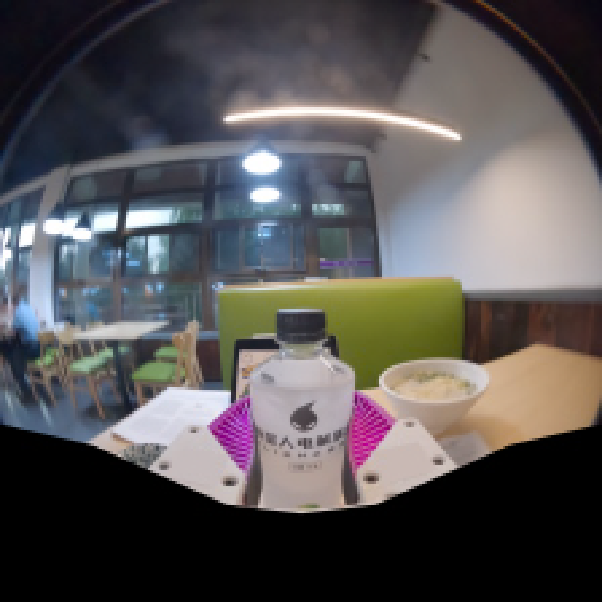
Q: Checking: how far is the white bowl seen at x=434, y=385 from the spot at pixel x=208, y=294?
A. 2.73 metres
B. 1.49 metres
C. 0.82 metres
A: A.
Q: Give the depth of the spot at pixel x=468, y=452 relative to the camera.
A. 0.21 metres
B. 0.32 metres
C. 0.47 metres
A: A.
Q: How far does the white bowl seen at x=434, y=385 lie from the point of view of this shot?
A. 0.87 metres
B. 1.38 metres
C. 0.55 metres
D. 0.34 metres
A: D.
